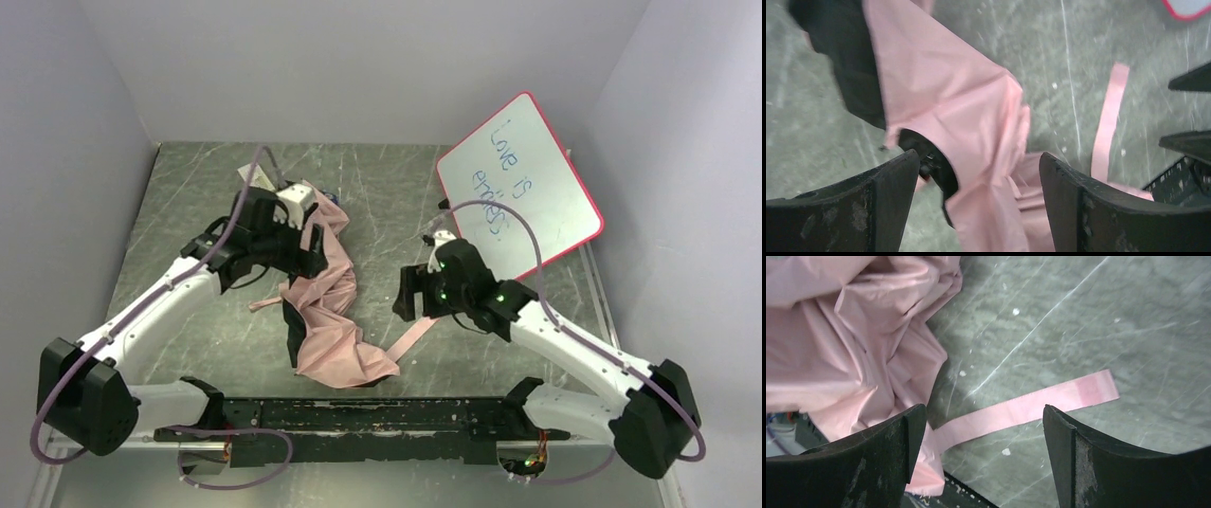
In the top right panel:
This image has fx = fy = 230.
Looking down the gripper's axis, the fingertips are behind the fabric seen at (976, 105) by 6.2 centimetres.
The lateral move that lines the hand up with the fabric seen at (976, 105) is 0.5 centimetres to the left.
